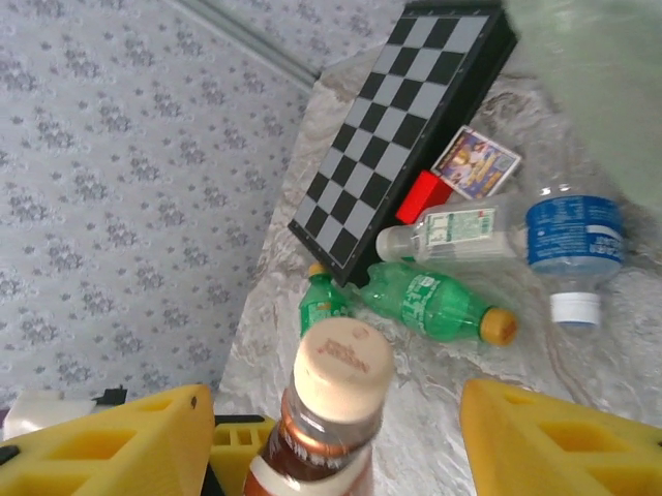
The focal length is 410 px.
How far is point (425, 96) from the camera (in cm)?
46.6
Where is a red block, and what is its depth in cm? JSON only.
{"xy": [428, 191], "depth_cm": 43.9}
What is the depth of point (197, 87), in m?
0.709
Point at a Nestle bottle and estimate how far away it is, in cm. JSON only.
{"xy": [316, 454], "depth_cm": 13.5}
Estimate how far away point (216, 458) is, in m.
0.209
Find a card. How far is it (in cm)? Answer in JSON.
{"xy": [474, 164], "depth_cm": 41.6}
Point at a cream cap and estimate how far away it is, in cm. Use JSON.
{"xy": [343, 362], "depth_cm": 12.5}
